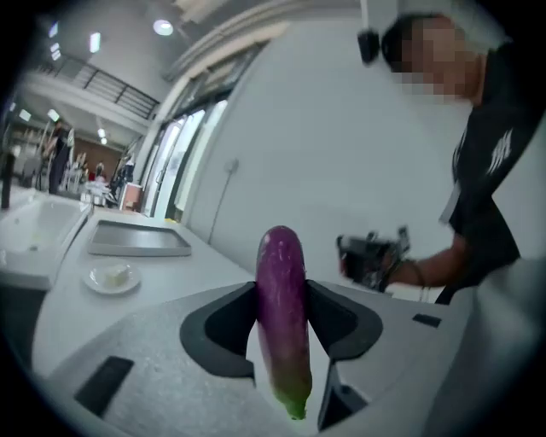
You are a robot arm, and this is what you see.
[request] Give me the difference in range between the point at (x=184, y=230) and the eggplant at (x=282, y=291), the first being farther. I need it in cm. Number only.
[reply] 67.5
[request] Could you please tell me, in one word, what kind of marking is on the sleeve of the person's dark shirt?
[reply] Stripes
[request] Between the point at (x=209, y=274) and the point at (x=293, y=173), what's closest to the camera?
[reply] point at (x=209, y=274)
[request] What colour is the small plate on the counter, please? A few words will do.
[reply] It is white.
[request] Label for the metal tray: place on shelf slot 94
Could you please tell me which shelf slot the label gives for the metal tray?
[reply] Shelf slot 94
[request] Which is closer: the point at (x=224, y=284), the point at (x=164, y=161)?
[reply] point at (x=224, y=284)
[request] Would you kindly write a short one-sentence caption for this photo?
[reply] A gripper holds a vegetable above a work surface while a person stands nearby.
